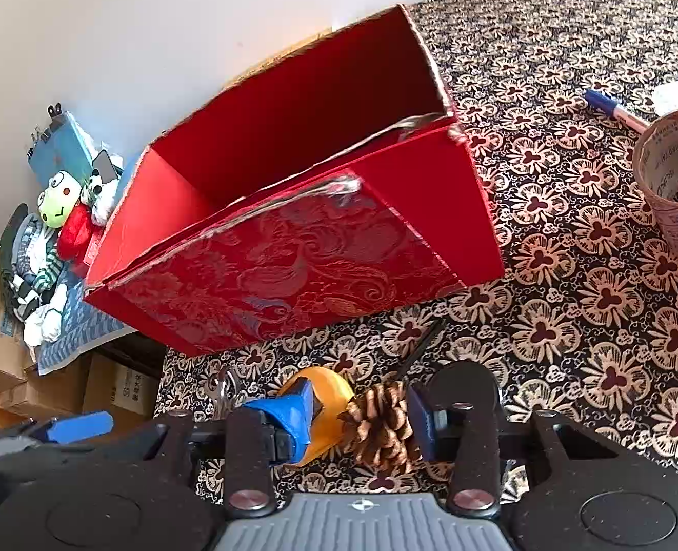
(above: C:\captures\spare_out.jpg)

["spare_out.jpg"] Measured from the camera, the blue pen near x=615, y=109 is twenty-three centimetres away.
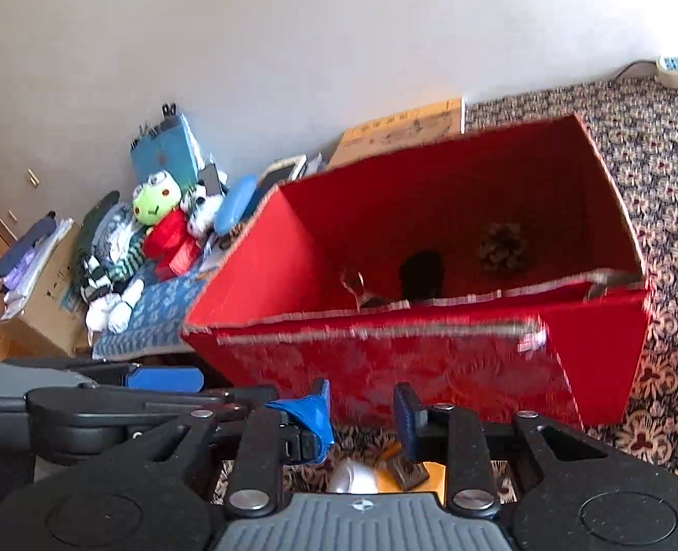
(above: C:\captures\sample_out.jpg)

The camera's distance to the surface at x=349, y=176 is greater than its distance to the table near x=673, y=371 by sixteen centimetres.
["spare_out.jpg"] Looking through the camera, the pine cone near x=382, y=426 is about eighteen centimetres away.
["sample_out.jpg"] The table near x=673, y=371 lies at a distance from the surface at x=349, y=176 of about thirty-one centimetres.
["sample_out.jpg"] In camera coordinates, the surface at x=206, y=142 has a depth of eighty-seven centimetres.
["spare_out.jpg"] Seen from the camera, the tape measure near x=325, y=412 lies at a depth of twenty-two centimetres.
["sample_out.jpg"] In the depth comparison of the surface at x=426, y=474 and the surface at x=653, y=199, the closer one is the surface at x=426, y=474.
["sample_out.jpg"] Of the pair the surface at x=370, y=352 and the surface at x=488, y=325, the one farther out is the surface at x=370, y=352.
